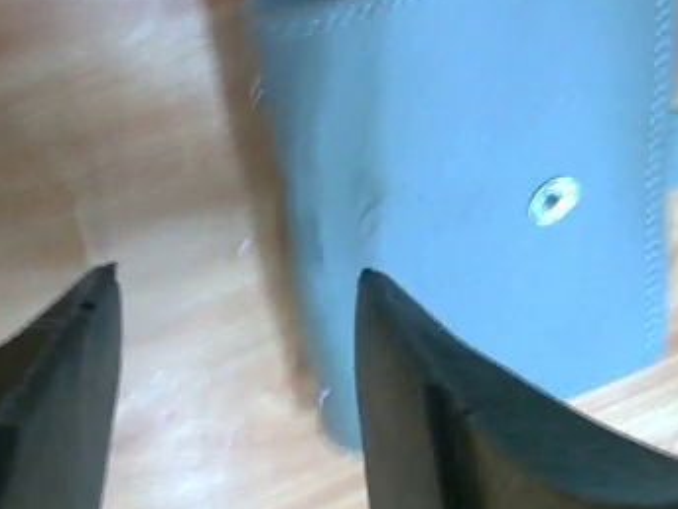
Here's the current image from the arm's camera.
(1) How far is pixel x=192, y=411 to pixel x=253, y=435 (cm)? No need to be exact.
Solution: About 2 centimetres, straight-line.
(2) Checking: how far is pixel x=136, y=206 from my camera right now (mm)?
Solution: 152 millimetres.
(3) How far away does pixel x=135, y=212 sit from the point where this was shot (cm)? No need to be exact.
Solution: Approximately 15 centimetres.
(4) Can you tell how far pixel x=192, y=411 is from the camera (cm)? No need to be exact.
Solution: Close to 18 centimetres.
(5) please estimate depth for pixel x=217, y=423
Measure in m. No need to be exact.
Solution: Approximately 0.19 metres.
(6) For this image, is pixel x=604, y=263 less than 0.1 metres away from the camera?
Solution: Nope.
